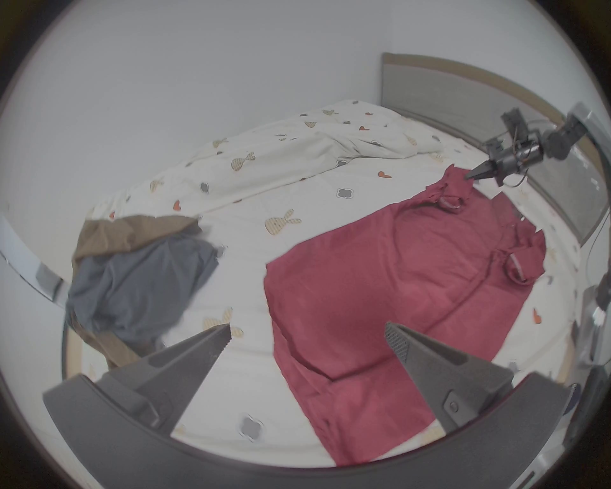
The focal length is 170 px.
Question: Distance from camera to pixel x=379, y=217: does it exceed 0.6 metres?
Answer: no

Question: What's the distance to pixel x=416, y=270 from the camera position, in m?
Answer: 0.251 metres

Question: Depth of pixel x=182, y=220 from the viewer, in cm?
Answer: 34.0 centimetres

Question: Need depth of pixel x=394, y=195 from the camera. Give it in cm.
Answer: 37.8 centimetres

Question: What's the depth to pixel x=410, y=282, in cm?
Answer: 23.9 centimetres

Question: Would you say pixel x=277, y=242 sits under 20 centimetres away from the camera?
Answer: no

